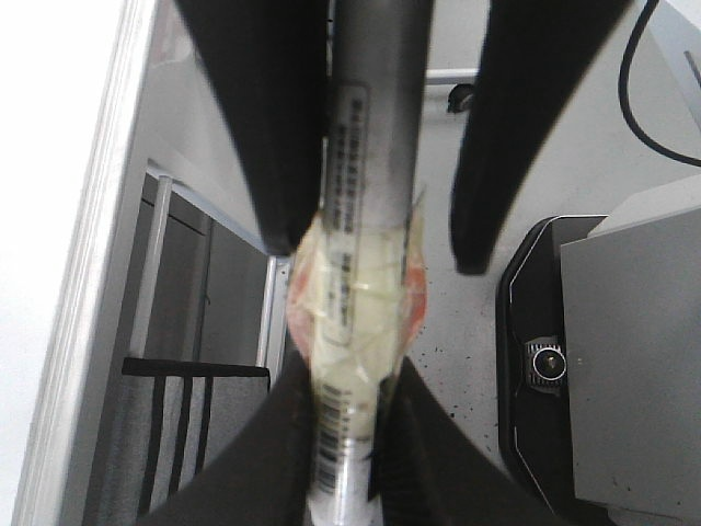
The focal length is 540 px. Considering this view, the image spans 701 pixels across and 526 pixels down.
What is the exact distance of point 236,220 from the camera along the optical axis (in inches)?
20.38

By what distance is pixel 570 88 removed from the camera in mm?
61

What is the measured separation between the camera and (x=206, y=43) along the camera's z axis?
0.06 m

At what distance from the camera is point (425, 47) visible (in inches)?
2.98

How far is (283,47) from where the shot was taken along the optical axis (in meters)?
0.07

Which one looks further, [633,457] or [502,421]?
[502,421]

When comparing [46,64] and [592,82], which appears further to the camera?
[592,82]

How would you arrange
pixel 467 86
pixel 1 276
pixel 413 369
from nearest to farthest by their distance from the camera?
pixel 413 369 → pixel 1 276 → pixel 467 86

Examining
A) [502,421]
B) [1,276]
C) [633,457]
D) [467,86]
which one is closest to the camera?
[1,276]

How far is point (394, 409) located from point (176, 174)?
351 millimetres

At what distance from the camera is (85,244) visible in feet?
0.90

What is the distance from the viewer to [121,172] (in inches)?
11.29

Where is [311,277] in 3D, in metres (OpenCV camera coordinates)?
(-0.007, 0.006, 0.092)

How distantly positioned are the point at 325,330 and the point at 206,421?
0.41m

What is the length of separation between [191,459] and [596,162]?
0.94 meters

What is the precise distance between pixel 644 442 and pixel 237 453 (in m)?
0.65

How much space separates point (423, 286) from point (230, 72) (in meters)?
0.05

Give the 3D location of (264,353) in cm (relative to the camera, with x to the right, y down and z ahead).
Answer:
(-10.2, 13.2, 63.4)

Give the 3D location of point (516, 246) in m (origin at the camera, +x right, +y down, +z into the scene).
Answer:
(0.322, 0.009, 1.055)

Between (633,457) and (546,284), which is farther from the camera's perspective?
(546,284)

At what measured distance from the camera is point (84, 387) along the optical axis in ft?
0.87

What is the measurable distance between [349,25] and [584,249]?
80.2cm

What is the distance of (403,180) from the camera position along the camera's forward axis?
3.22 inches
